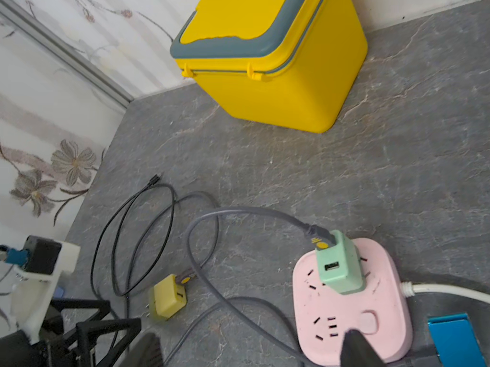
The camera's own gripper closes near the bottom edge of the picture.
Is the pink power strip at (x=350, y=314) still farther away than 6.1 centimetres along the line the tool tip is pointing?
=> Yes.
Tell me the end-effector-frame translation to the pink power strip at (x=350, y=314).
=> Right by 91 millimetres, down by 145 millimetres and forward by 140 millimetres.
